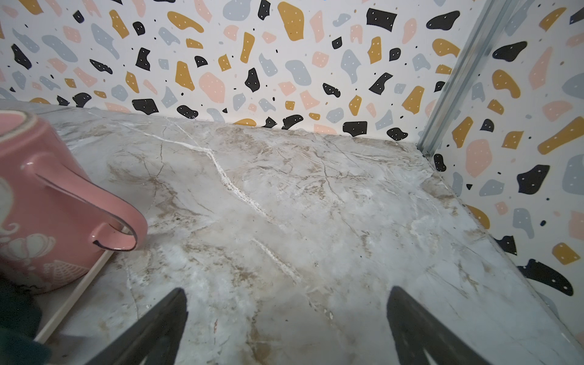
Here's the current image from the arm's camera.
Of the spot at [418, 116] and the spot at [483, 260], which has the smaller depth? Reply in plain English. The spot at [483, 260] sits closer.
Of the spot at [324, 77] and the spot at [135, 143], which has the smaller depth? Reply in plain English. The spot at [135, 143] sits closer.
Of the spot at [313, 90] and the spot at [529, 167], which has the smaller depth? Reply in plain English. The spot at [529, 167] sits closer.
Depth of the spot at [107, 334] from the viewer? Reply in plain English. Depth: 6.3 inches.
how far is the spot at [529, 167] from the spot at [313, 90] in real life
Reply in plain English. About 14.4 inches.
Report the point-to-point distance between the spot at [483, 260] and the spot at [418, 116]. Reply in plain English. It's about 12.7 inches.
